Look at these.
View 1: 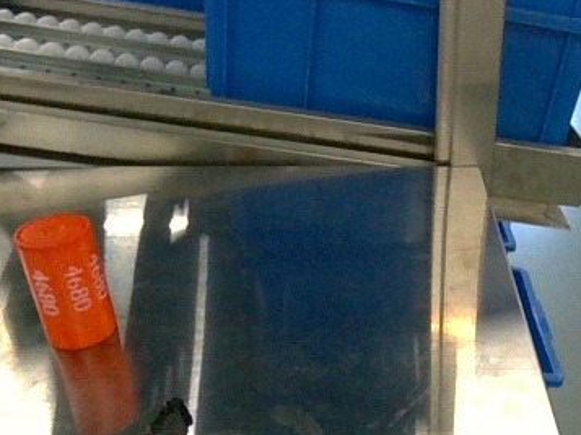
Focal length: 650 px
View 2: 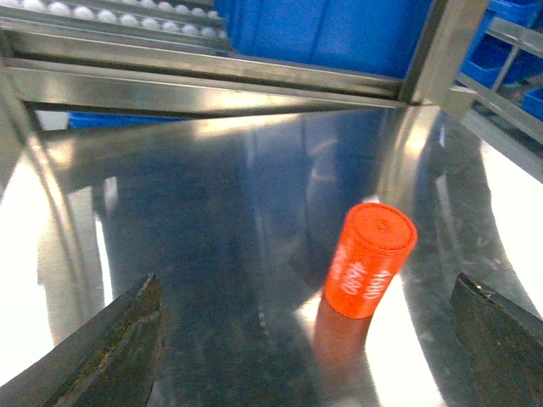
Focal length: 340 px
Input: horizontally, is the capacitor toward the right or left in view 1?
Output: left
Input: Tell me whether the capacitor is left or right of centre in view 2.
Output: right
